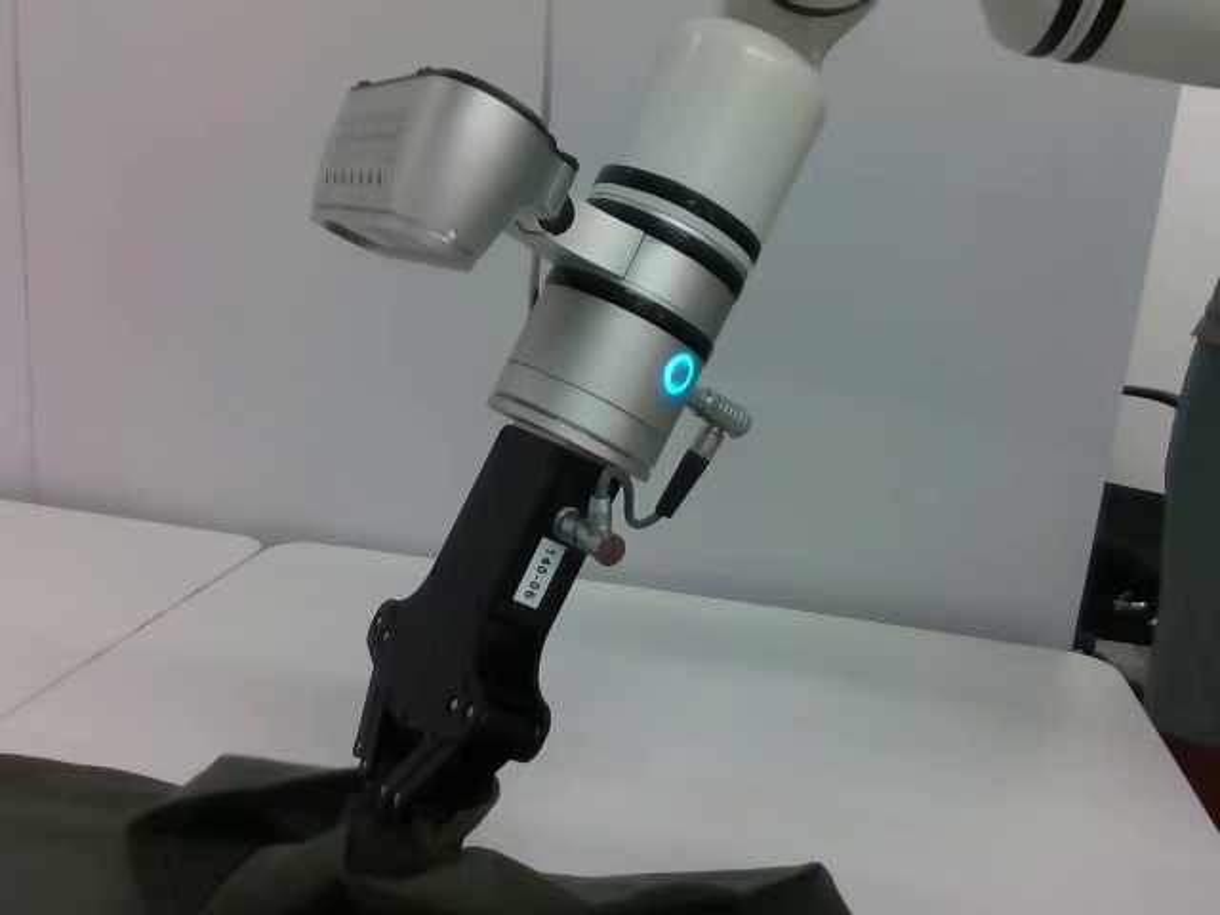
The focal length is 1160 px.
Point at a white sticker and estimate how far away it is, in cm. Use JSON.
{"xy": [534, 567], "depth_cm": 37.5}
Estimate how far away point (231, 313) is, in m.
0.822
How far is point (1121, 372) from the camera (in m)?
0.746
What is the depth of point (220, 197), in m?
0.801
